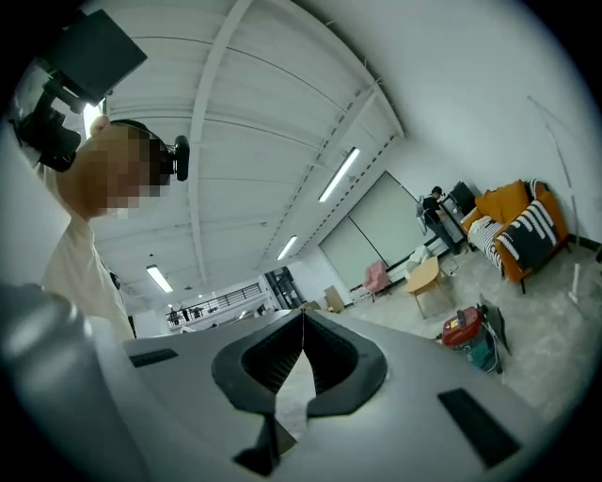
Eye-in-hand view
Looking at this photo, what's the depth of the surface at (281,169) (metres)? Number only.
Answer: 2.14
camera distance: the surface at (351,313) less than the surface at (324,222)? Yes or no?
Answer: yes
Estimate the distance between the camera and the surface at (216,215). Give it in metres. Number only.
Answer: 2.13
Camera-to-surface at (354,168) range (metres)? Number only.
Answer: 3.09
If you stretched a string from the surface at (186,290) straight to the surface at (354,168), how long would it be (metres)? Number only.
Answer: 5.06
